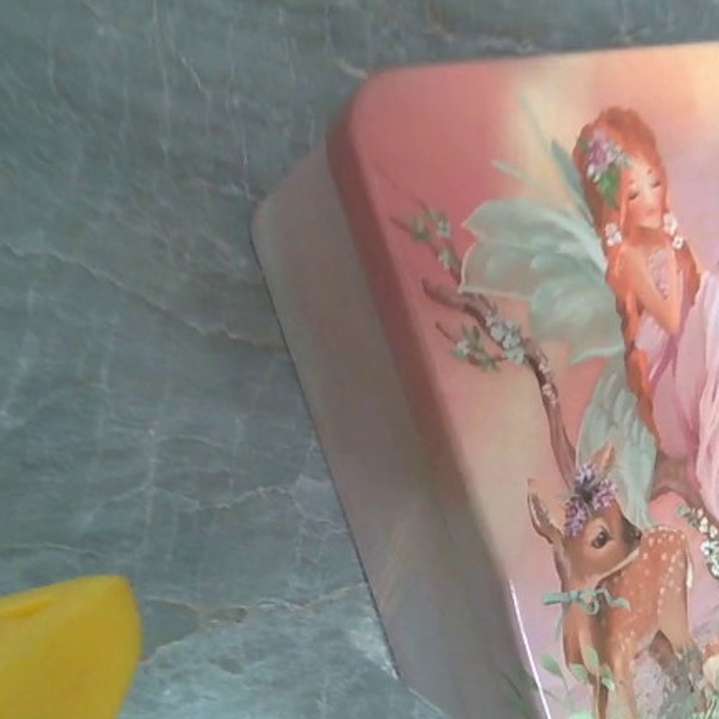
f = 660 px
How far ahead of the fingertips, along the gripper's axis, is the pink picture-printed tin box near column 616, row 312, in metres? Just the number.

0.082

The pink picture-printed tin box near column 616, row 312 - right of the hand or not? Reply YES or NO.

YES

